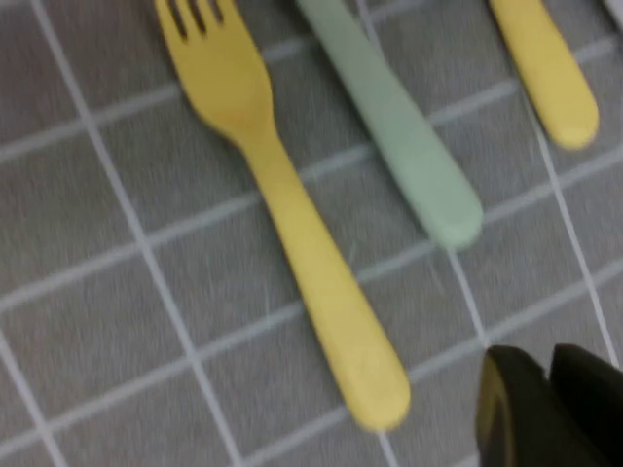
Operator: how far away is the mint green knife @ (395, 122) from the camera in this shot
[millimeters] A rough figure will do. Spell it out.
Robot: two hundred six millimetres
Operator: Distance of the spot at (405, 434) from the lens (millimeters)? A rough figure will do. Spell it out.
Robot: two hundred eighteen millimetres
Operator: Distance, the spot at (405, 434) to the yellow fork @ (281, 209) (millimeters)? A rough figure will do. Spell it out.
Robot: ninety-five millimetres
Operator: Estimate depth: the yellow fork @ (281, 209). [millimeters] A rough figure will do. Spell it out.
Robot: two hundred one millimetres
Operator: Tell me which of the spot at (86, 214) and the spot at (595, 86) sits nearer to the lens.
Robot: the spot at (86, 214)
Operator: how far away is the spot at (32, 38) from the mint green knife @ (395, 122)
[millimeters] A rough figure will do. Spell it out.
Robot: one hundred twenty-one millimetres
